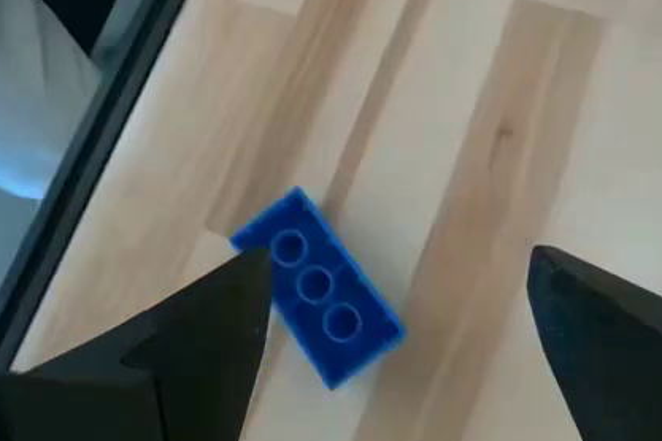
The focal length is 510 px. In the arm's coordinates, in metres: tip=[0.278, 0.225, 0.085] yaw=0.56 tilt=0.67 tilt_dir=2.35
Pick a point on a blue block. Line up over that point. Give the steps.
Blue block: pixel (342, 321)
Where the gripper would land: (422, 298)
Error right in the picture ≈ -0.026 m
Error up in the picture ≈ -0.009 m
Picture right, in the arm's axes = (cos(yaw), sin(yaw)) = (cos(0.56), sin(0.56)) = (0.847, 0.531)
Picture up, in the arm's axes = (-sin(yaw), cos(yaw)) = (-0.531, 0.847)
Move = error right × picture right + error up × picture up = -0.026 × (0.847, 0.531) + (-0.009) × (-0.531, 0.847) = (-0.017, -0.021) m
Target = tip + move = (0.278, 0.225) + (-0.017, -0.021) = (0.261, 0.204) m
Length of the move = √((-0.017)² + (-0.021)²) = 0.027 m
Lined up already (within 0.02 m)? 0.027 ≥ 0.02, so no
